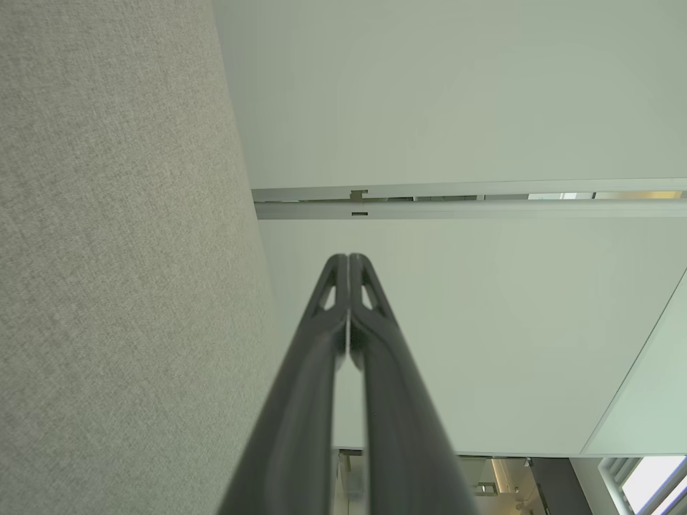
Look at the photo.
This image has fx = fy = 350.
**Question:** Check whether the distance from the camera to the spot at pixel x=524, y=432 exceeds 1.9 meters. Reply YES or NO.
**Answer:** NO

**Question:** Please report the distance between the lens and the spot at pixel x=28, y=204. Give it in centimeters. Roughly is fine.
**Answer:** 15 centimeters

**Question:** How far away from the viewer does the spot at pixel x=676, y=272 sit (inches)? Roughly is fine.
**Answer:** 29 inches

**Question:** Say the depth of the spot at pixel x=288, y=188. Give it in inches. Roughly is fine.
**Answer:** 29 inches

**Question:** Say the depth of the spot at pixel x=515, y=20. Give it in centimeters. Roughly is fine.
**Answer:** 54 centimeters

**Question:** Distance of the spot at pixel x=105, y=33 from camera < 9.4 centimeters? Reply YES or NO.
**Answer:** NO

